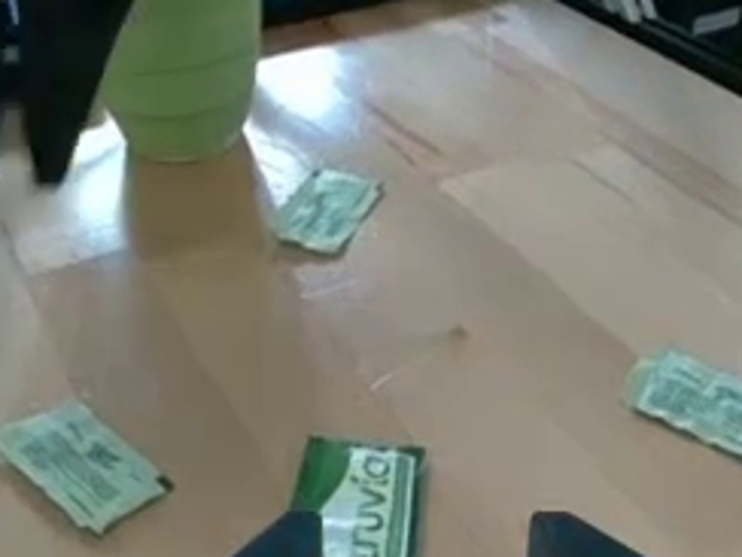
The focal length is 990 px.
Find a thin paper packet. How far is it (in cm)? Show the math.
Position in the image: (71, 455)
Edge pixels: (50, 494), (110, 430)
Apparent size = √((110 − 50)² + (494 − 430)²) = 88 px
Actual size ≈ 3.1 cm
Depth = focal length × actual size ÷ apparent size = 990 × 3.1 ÷ 88 = 34.9 cm
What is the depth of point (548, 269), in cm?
40.6
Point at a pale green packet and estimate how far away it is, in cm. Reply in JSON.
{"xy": [685, 394], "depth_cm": 34.4}
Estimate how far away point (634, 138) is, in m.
0.490
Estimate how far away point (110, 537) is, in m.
0.307
